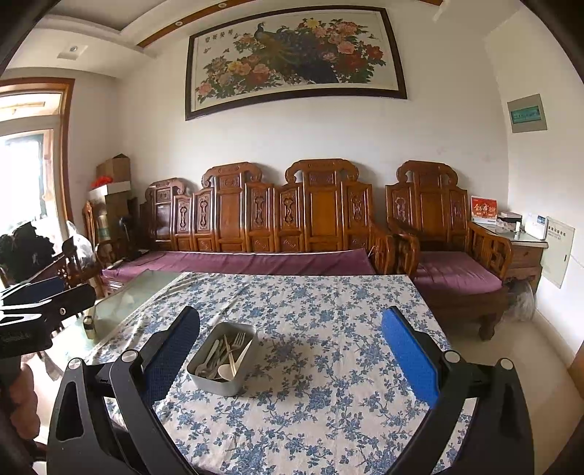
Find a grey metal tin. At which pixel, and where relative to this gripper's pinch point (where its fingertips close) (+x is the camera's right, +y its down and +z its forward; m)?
(210, 380), offset (-0.166, 0.239, 0.254)

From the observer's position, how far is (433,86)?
3.772ft

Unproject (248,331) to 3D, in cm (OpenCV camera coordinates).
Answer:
(-11.6, 23.0, 57.5)

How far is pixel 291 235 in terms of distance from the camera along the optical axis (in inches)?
62.60

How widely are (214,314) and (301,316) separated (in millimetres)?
293

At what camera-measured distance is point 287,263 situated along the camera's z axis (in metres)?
1.38

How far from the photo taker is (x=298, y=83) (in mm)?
1354

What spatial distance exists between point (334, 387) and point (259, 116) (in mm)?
1725

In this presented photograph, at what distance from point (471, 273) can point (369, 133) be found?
1143mm

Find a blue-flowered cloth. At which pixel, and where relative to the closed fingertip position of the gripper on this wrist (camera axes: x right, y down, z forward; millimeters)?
(329,311), offset (123, 172, 573)

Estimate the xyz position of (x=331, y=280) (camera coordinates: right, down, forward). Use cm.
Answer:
(16.6, 13.6, 90.6)

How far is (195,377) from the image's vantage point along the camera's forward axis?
0.39m

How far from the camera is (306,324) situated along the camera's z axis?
0.65 m

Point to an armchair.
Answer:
[456,270]

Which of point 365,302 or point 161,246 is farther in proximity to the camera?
point 161,246

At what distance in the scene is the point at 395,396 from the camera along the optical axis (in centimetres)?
35.9

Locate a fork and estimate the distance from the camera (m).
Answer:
[238,338], 0.568 m

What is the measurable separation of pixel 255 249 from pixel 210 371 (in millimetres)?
1233

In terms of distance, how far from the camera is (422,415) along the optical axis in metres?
0.29

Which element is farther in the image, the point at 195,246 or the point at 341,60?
the point at 195,246

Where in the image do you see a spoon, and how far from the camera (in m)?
[226,371], 0.441 m

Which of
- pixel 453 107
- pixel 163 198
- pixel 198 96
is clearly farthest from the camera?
pixel 163 198
